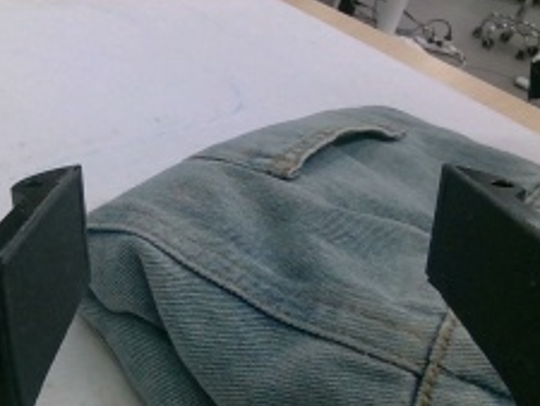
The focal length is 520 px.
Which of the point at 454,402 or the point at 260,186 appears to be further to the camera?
the point at 260,186

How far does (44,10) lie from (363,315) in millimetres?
340

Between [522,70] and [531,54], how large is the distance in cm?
36.0

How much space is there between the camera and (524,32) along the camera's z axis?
10.271 feet

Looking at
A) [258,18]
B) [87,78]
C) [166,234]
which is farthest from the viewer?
[258,18]

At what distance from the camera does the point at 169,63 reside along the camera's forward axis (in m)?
0.348

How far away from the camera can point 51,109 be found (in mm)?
267

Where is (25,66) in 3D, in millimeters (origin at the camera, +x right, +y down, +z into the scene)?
(-146, -82, 295)

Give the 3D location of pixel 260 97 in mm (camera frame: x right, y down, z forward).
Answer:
(-7, -69, 343)

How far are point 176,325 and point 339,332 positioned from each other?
0.043m

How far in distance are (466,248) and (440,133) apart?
173 mm

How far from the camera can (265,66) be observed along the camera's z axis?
0.388 metres

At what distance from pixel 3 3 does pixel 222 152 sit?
26.7 centimetres

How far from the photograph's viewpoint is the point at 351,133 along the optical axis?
0.724 ft

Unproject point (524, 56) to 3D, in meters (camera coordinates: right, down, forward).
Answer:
(1.437, -0.836, 3.112)

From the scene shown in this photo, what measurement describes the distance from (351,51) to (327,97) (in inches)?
4.45

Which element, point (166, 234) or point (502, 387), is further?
point (166, 234)

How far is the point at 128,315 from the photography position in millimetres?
156

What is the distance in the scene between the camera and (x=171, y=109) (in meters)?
0.301

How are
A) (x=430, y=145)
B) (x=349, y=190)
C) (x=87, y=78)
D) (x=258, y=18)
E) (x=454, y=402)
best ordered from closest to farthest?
(x=454, y=402) < (x=349, y=190) < (x=430, y=145) < (x=87, y=78) < (x=258, y=18)

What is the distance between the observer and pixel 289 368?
0.131 m

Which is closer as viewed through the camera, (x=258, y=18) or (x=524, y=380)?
(x=524, y=380)

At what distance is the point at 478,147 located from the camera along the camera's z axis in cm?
24.9
